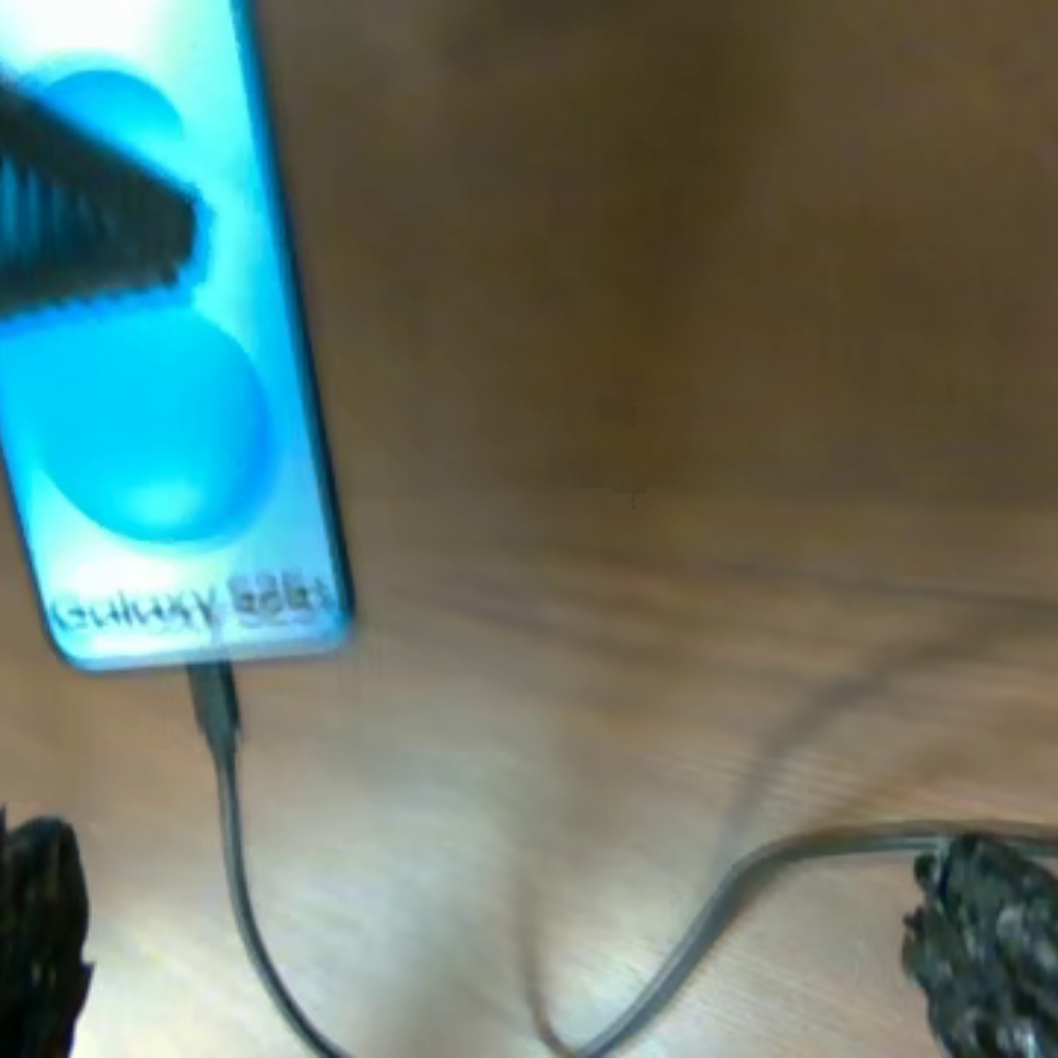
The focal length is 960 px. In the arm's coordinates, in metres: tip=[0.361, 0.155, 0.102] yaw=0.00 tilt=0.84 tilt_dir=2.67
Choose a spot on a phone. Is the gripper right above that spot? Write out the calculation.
Phone: at (151, 386)
Going straight down, the gripper lands at: (953, 681)
Gap right in the picture ≈ -0.139 m
Gap up in the picture ≈ 0.056 m
Picture right, in the arm's axes = (cos(yaw), sin(yaw)) = (cos(0.00), sin(0.00)) = (1.000, 0.000)
Picture up, in the arm's axes = (-sin(yaw), cos(yaw)) = (0.000, 1.000)
Move = gap right × picture right + gap up × picture up = -0.139 × (1.000, 0.000) + 0.056 × (0.000, 1.000) = (-0.139, 0.056) m
New position = tip + move = (0.361, 0.155) + (-0.139, 0.056) = (0.222, 0.211) m
Length of the move = √((-0.139)² + 0.056²) = 0.150 m
Lined up (within 0.02 m)? 0.150 ≥ 0.02, so no
